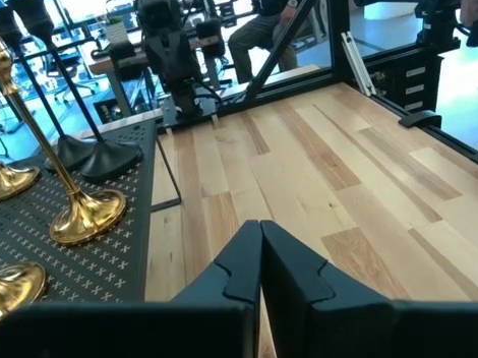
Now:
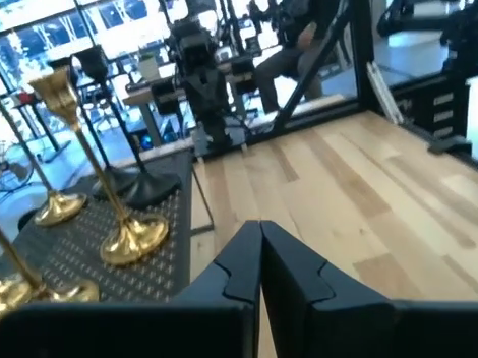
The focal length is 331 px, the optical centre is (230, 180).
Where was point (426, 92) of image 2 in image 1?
[399, 64]
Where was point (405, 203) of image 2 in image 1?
[374, 177]
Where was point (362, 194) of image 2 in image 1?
[333, 167]
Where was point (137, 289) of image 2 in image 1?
[88, 271]
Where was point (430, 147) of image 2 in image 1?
[401, 121]
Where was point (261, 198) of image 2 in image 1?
[231, 171]
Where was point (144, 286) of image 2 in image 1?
[96, 267]
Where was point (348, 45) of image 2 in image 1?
[324, 15]
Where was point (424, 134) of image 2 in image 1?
[395, 107]
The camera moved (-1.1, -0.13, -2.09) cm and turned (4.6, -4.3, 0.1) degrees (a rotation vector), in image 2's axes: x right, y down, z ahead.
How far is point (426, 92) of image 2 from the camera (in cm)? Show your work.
In image 1: (399, 64)
Lens distortion: small
Corrected for the turn = (399, 64) rotated by (-4.6, 4.3, -0.1) degrees = (427, 89)
Shift in y = 89 − 92 = -3 px, too small to triangulate
Depth ≈ 80.1 cm
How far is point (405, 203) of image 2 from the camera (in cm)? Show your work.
In image 1: (374, 177)
Lens distortion: small
Corrected for the turn = (374, 177) rotated by (-4.6, 4.3, -0.1) degrees = (405, 204)
Shift in y = 204 − 203 = 1 px, too small to triangulate
Depth ≈ 46.8 cm
